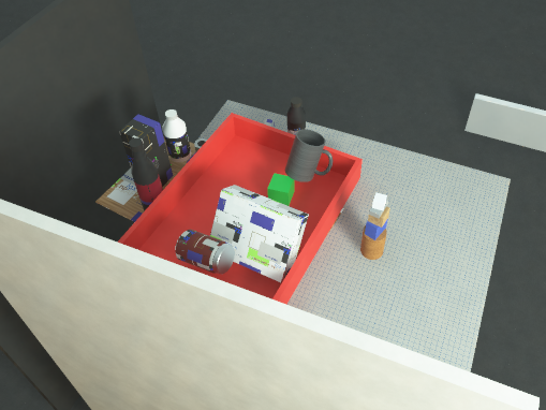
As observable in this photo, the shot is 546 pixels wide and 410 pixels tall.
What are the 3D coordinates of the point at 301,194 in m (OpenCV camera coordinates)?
(0.077, -0.027, 1.477)

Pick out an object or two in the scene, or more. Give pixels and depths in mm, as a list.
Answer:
- bottle (296, 116): 1503 mm
- cylinder (372, 246): 1301 mm
- jar (205, 251): 1252 mm

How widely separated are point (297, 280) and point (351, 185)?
12.05 inches

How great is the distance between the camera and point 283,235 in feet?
4.083

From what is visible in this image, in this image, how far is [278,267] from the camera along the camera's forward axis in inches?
49.88

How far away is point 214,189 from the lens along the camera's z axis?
1500mm

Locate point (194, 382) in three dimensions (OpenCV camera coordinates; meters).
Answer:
(-0.137, 0.312, 1.021)

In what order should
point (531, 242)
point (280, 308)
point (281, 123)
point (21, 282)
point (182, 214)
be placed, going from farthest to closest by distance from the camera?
point (531, 242) → point (281, 123) → point (182, 214) → point (21, 282) → point (280, 308)

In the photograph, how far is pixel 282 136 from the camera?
1527 mm

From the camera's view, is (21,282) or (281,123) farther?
(281,123)

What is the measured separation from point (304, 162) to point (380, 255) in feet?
0.970

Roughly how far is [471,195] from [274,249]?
1.871ft

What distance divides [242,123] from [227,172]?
0.484ft

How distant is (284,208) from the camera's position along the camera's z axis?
127.1 centimetres

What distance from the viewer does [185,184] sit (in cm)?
147.0

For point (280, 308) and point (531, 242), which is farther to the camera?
point (531, 242)

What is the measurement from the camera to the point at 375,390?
0.728 meters

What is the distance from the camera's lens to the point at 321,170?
1.529m
